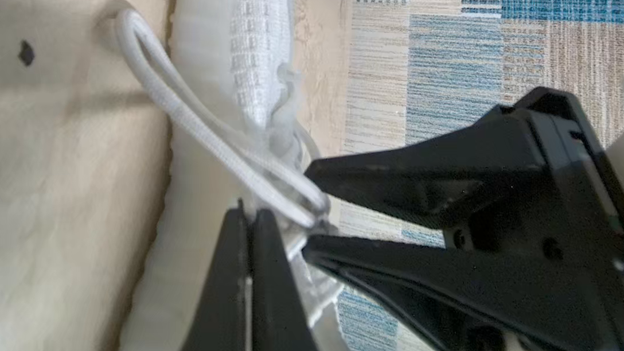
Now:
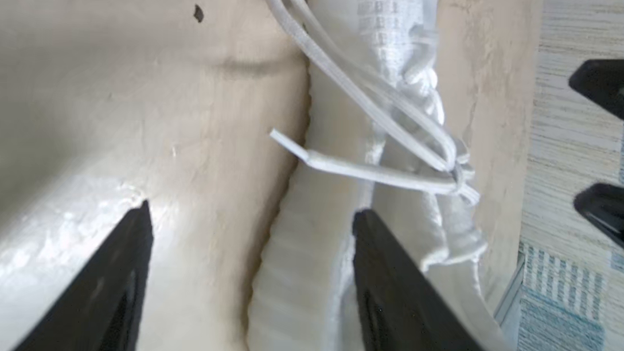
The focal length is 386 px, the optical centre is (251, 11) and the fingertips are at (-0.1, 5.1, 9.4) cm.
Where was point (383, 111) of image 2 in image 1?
[258, 176]
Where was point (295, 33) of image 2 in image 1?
[163, 97]
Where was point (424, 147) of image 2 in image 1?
[294, 205]
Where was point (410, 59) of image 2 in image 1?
[278, 100]
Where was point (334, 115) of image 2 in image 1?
[200, 171]
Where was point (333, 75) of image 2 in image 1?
[209, 144]
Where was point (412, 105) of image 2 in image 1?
[282, 163]
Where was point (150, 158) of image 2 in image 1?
out of view
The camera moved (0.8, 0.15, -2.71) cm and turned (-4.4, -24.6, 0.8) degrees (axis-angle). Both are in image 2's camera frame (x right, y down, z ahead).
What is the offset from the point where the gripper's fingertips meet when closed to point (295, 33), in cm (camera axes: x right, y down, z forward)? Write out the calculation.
Same point in image 1: (163, 97)
Lens distortion: small
Corrected for the turn = (163, 97) rotated by (4.4, 24.6, -0.8) degrees = (332, 66)
Parallax in x = 332 - 295 = 37 px
Pixels from centre = 332 - 251 = 81 px
Depth = (focal length * move right - pixels from centre * move ahead) / parallax = (386 * 0.8 - 81 * (-2.71)) / 37 = (308.8 - (-219.51)) / 37 = 528.31 / 37 = 14.3 cm
Right of the camera = (x - centre x) * depth / focal length = (295 - 251) * 14.3 / 386 = 1.6 cm
Down from the camera = (y - centre y) * depth / focal length = (33 - 11) * 14.3 / 386 = 0.8 cm
From the fingertips = (right, down, depth) - fingertips = (1.6, 0.8, 14.3) - (-0.1, 5.1, 9.4) = (1.7, -4.3, 4.9) cm
If I closed now, would that point be between the fingertips? no
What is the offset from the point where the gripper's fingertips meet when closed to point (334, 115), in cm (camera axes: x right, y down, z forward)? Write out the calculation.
Same point in image 1: (200, 171)
Lens distortion: small
Corrected for the turn = (200, 171) rotated by (4.4, 24.6, -0.8) degrees = (371, 142)
Parallax in x = 371 - 334 = 37 px
Pixels from centre = 371 - 251 = 120 px
Depth = (focal length * move right - pixels from centre * move ahead) / parallax = (386 * 0.8 - 120 * (-2.71)) / 37 = (308.8 - (-325.2)) / 37 = 634 / 37 = 17.1 cm
Right of the camera: about 3.7 cm
Down from the camera: about 4.3 cm
From the fingertips = (right, down, depth) - fingertips = (3.7, 4.3, 17.1) - (-0.1, 5.1, 9.4) = (3.8, -0.8, 7.7) cm
If I closed now, would that point be between the fingertips? no
